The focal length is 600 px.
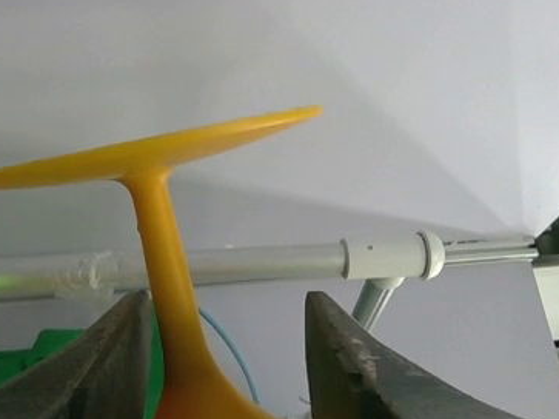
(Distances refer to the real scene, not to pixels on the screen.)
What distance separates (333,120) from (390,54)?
0.334 feet

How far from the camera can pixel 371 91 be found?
1.925 ft

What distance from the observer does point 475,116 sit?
650 millimetres

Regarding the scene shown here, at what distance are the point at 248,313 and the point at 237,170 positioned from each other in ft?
1.090

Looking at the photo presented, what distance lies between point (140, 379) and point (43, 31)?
1.292 feet

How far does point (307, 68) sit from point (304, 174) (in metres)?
0.192

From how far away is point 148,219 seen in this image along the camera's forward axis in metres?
0.120

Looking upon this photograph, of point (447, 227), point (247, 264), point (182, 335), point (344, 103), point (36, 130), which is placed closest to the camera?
point (182, 335)

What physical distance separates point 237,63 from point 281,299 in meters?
0.514

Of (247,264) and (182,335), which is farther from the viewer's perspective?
(247,264)

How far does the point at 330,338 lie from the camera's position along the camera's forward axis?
11.3 cm

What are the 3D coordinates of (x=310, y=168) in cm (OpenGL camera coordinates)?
(3.4, 4.7, -70.0)

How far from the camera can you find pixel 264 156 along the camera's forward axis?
66.5 cm

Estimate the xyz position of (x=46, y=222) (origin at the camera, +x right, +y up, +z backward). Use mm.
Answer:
(-291, -16, -733)

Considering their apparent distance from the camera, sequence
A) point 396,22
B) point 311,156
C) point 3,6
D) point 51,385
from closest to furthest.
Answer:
point 51,385 → point 3,6 → point 396,22 → point 311,156

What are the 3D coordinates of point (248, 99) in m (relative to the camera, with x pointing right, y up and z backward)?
(-0.030, 0.103, -0.566)

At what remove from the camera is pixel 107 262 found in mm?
358

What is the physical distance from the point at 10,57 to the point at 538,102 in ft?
1.682

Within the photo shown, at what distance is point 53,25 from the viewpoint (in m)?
0.449

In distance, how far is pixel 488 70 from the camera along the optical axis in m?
0.581

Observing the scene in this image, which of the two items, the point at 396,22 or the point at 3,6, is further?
the point at 396,22

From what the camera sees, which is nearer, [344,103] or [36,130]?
[36,130]

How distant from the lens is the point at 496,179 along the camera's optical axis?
0.791 m
